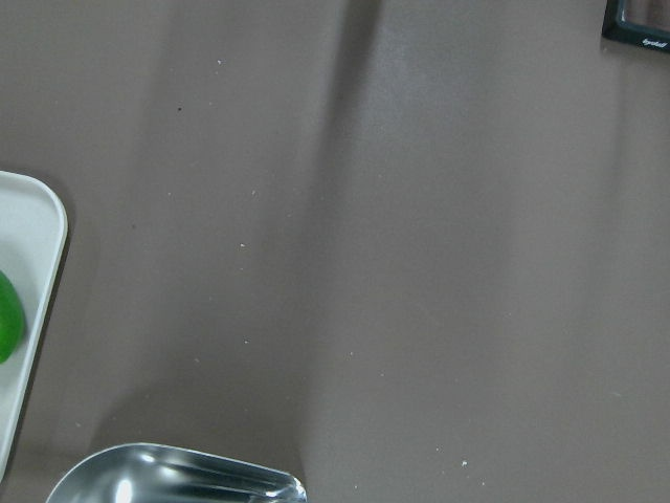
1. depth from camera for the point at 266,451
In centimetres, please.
Approx. 31.4cm.
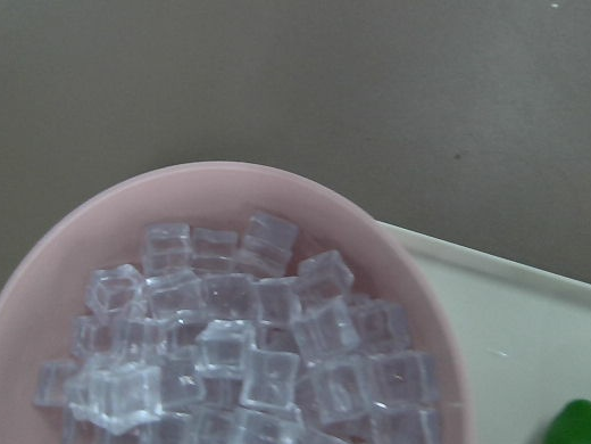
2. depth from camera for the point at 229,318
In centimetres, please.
Approx. 24.8cm.
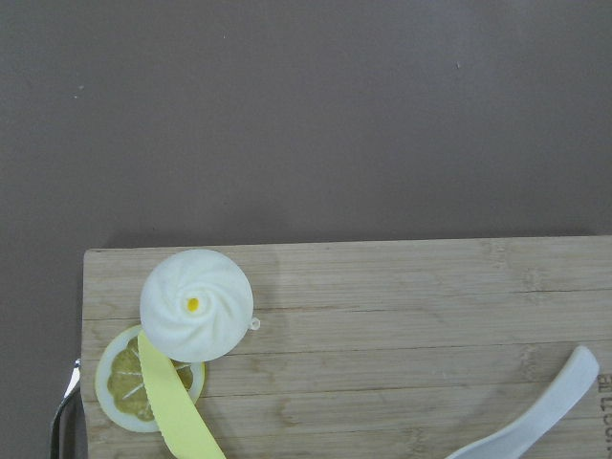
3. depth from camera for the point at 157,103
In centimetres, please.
Approx. 28.9cm.
